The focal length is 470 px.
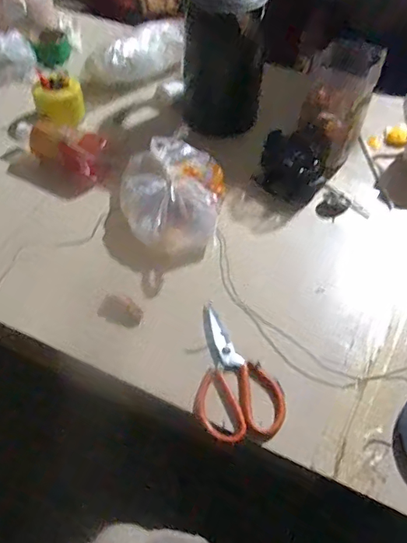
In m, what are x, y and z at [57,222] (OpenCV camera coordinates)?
(-0.239, -0.080, 0.766)

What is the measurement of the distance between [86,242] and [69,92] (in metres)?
0.308

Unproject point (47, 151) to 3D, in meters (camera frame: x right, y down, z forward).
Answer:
(-0.260, -0.199, 0.780)

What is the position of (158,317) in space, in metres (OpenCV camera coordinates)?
(-0.064, 0.066, 0.659)

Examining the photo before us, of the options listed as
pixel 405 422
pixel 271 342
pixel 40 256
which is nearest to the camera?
pixel 405 422

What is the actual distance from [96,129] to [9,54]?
271 mm

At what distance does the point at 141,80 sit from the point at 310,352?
635 millimetres

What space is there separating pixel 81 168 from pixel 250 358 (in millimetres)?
425

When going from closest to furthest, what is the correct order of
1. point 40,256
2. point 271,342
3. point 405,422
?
1. point 405,422
2. point 271,342
3. point 40,256

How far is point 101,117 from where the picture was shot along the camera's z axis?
922 mm

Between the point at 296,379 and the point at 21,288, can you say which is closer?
the point at 296,379

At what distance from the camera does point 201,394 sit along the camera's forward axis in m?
0.589

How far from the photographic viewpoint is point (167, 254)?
0.705 meters

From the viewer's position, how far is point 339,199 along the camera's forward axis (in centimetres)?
79.4

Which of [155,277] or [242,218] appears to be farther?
[242,218]

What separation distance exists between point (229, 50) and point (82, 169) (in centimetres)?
33.6

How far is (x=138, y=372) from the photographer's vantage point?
0.625 metres

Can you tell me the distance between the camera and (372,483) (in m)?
0.537

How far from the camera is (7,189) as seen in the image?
81.4 cm

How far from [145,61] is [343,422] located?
75.8 centimetres

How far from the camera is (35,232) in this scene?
29.66 inches

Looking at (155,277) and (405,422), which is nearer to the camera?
(405,422)

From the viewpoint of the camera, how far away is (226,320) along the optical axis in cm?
65.7
